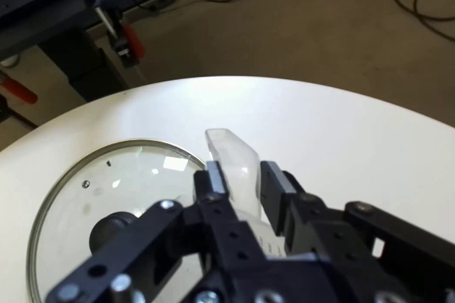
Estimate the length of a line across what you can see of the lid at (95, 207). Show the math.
Actual span ≈ 22.6 cm
Edge pixels: (27, 253), (184, 150)
Span in the image = √((184 - 27)² + (253 - 150)²) = 188 px
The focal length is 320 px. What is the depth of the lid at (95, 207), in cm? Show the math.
Depth = focal length · actual span / span in the image = 320 · 22.6 / 188 = 38.5 cm
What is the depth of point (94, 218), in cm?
38.4
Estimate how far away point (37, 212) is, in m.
0.403
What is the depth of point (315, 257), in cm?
9.4
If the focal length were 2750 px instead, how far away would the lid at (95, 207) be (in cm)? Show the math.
Depth = focal length · actual span / span in the image = 2750 · 22.6 / 188 = 330.6 cm
